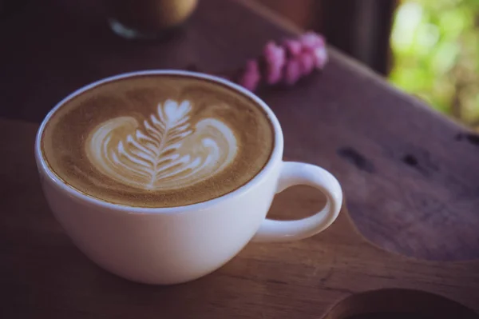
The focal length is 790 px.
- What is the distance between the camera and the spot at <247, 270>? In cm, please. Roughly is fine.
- 34 centimeters
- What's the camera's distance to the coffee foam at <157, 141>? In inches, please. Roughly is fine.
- 13 inches
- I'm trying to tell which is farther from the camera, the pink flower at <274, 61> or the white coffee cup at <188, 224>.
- the pink flower
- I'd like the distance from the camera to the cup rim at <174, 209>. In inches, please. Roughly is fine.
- 11 inches
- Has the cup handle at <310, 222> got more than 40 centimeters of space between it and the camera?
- no
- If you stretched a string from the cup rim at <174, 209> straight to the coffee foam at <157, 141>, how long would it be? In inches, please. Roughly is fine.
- 2 inches
